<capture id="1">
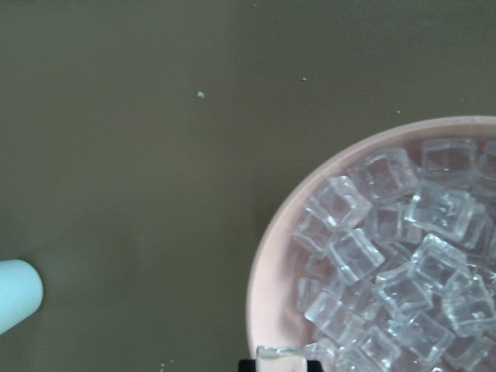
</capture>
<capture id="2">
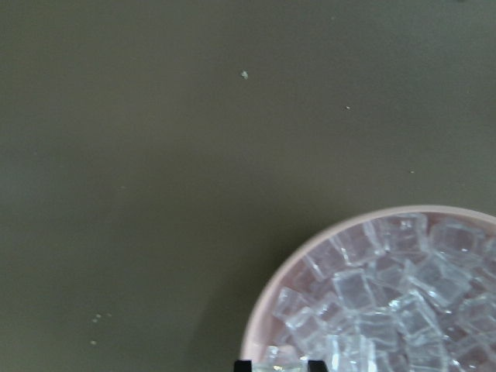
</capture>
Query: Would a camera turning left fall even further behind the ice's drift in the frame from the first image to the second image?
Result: yes
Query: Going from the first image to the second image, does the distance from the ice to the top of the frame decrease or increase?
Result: increase
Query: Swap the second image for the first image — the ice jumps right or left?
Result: left
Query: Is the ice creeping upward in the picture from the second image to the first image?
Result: yes
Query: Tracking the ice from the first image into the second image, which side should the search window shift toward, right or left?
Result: right
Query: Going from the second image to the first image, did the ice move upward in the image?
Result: yes
